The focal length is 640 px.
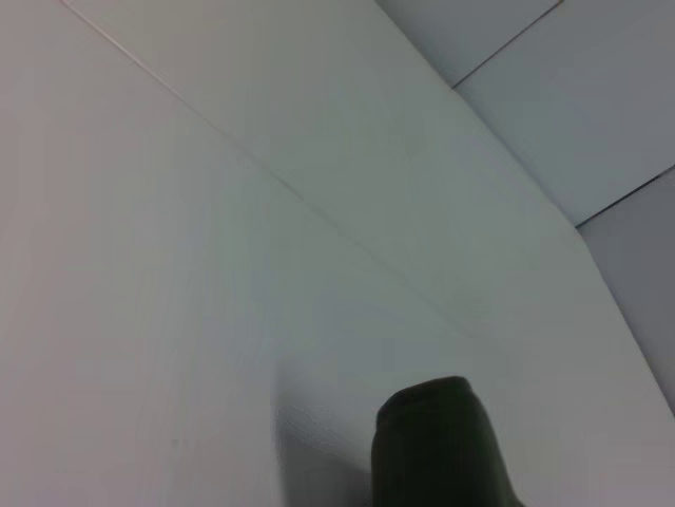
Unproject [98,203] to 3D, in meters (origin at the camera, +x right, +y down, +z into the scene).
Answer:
(-0.080, -0.019, 0.223)

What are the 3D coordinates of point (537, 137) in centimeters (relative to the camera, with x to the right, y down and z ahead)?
(32.0, -18.5, 100.2)

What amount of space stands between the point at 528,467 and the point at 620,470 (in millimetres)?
188

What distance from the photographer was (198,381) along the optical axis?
21.1 centimetres

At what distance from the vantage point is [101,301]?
0.652ft

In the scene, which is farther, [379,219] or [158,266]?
[379,219]

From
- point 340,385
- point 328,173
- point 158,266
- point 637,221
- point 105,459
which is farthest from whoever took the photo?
point 637,221

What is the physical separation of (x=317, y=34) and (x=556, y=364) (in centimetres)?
34.6

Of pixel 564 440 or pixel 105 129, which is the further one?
pixel 564 440

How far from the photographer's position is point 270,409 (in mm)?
230

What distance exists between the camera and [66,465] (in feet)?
0.52

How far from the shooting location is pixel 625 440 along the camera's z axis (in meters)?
0.58

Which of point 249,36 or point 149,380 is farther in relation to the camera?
point 249,36

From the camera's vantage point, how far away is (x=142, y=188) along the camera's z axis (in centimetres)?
24.6

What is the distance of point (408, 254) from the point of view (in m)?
0.43

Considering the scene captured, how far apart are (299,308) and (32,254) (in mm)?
121

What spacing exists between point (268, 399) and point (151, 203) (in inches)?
3.39

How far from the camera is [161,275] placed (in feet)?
0.74

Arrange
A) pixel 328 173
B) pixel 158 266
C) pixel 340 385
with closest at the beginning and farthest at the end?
pixel 158 266 → pixel 340 385 → pixel 328 173

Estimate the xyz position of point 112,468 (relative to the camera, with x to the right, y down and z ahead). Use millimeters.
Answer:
(-57, 55, 169)

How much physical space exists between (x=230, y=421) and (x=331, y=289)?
0.12m

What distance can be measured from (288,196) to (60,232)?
0.497 feet

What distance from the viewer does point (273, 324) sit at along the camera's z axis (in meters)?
0.26
